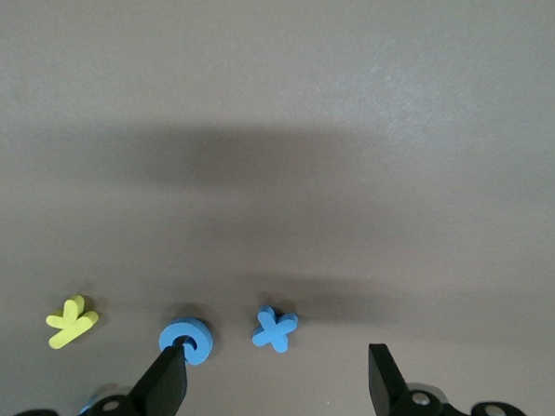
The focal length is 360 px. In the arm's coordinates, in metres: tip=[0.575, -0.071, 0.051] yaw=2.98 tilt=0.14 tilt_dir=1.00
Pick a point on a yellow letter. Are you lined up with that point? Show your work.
Yellow letter: at (70, 320)
Spot straight below the gripper: (286, 300)
Offset right in the picture ≈ -0.132 m
Offset up in the picture ≈ -0.011 m
Picture right, in the arm's axes = (cos(yaw), sin(yaw)) = (cos(2.98), sin(2.98)) = (-0.987, 0.161)
Picture up, in the arm's axes = (-sin(yaw), cos(yaw)) = (-0.161, -0.987)
Move = offset right × picture right + offset up × picture up = -0.132 × (-0.987, 0.161) + (-0.011) × (-0.161, -0.987) = (0.132, -0.010) m
Target = tip + move = (0.575, -0.071) + (0.132, -0.010) = (0.707, -0.081) m
Length of the move = √(0.132² + (-0.010)²) = 0.132 m
Lined up (within 0.02 m)? 0.132 ≥ 0.02, so no
